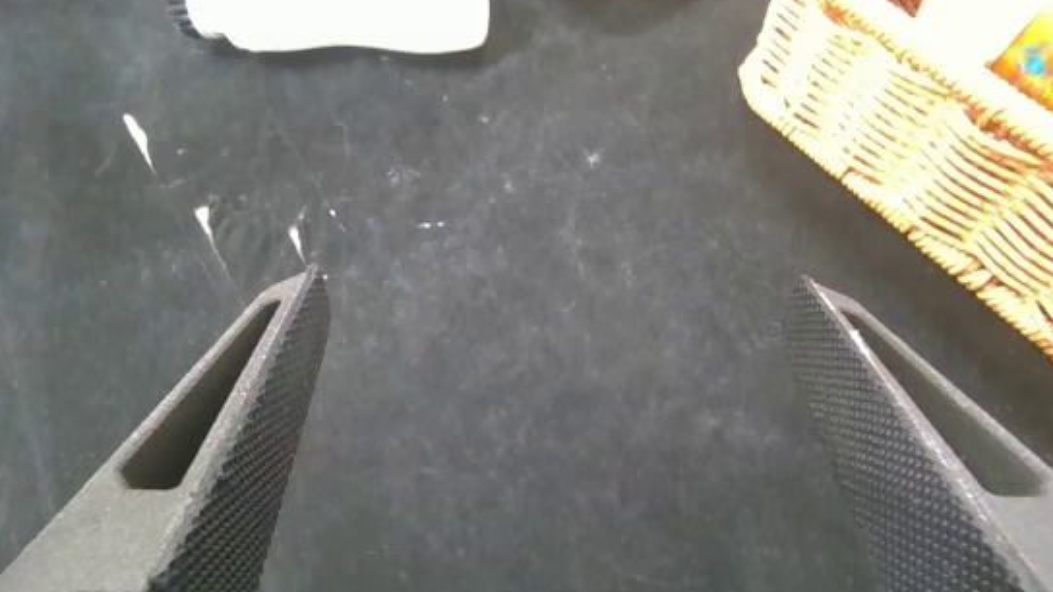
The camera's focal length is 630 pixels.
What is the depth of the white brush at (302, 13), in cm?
30.0
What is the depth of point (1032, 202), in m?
0.19
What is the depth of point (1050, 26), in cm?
17.6
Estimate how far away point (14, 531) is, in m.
0.23
